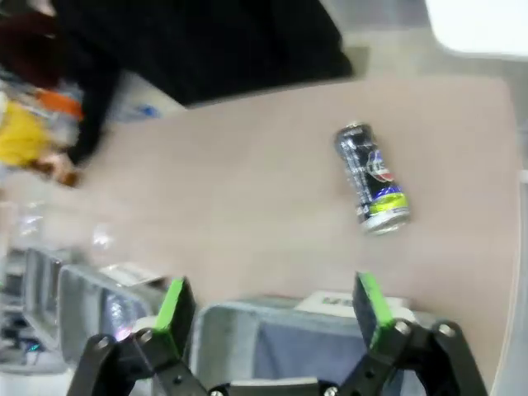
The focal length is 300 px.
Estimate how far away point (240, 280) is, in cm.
42.8
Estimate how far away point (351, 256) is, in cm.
36.0
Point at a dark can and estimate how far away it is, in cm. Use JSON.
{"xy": [370, 178], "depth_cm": 32.6}
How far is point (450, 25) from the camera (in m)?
0.36
